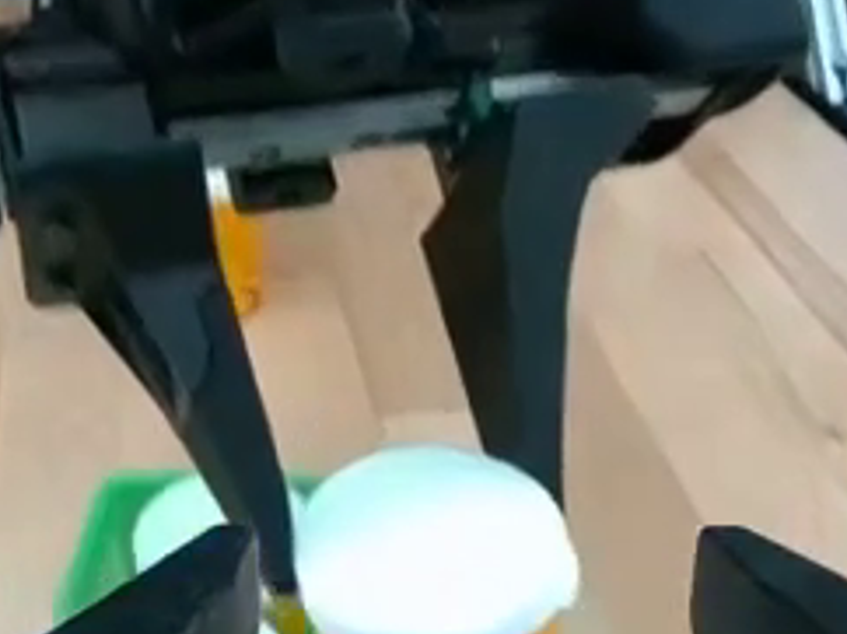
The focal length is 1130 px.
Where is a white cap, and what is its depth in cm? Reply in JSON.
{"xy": [439, 565], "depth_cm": 18.1}
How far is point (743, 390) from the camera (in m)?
0.43
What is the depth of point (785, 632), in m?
0.08
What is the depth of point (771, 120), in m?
0.61
